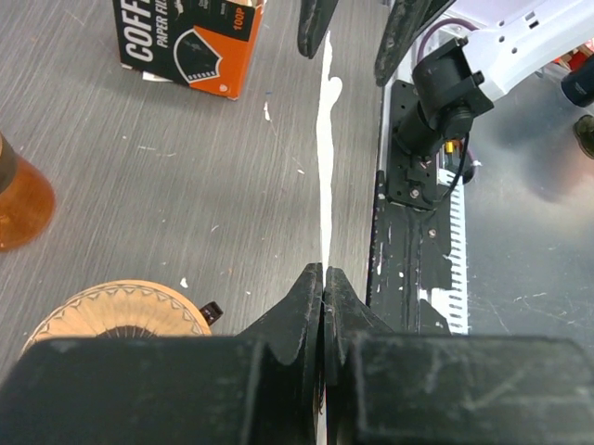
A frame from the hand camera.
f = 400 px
**Question:** Next: the surface at (352, 247) or the surface at (41, 222), which is closer to the camera? Return JSON.
**Answer:** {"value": "surface at (41, 222)"}

**Question:** Looking at this photo, what's the depth of the surface at (560, 90)? In meters, please. Return JSON.
**Answer:** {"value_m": 0.690}

**Question:** Compute the depth of the surface at (172, 222) in camera coordinates. In meters, please. Return JSON.
**Answer:** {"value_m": 0.418}

**Question:** the depth at the surface at (12, 247)? In meters, please. Return JSON.
**Answer:** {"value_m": 0.368}

**Question:** Find the distance between the surface at (250, 262) and the camera. In meters, please. Return JSON.
**Answer:** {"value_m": 0.424}

